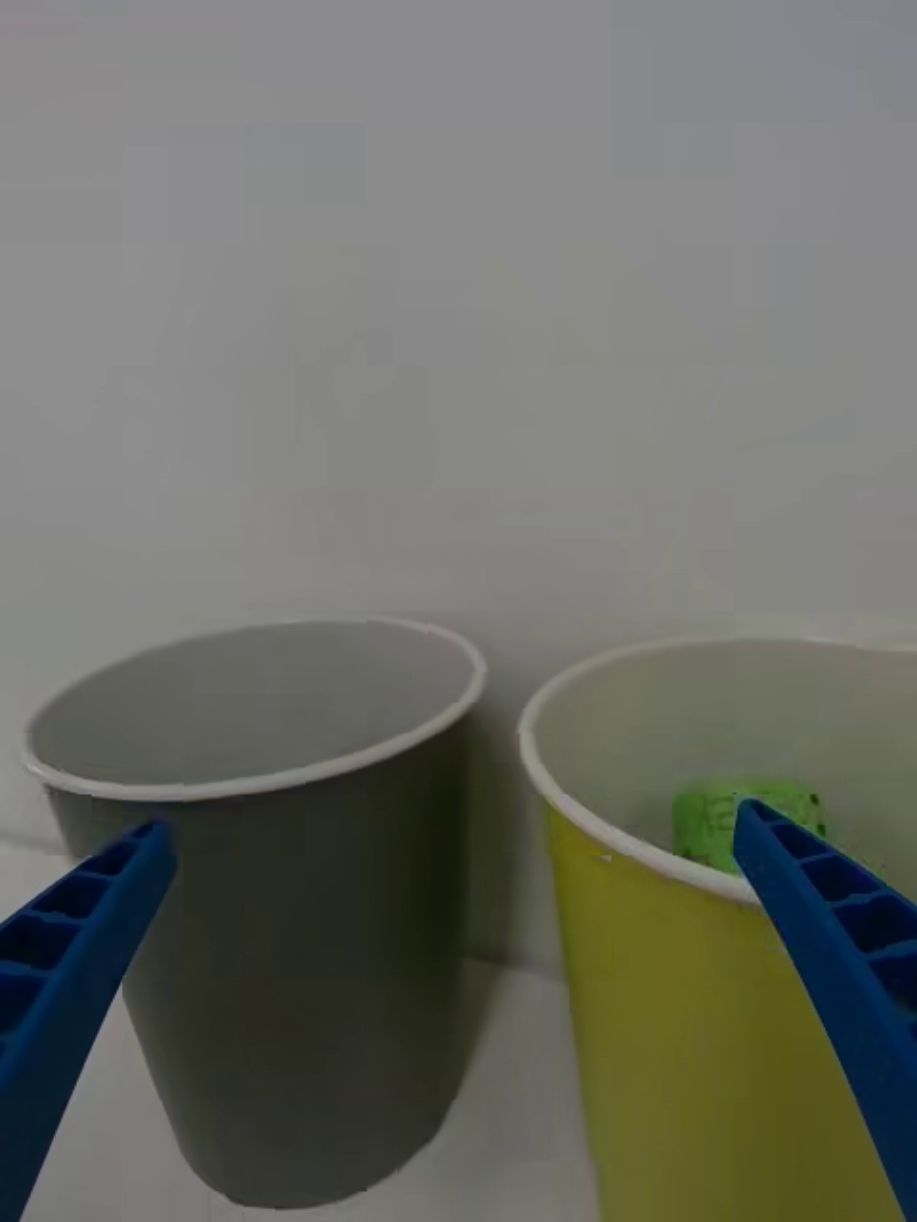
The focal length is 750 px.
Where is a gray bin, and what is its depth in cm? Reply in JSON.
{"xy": [300, 986], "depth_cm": 29.7}
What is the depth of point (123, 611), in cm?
50.8
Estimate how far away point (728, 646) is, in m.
0.355
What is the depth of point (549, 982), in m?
0.463
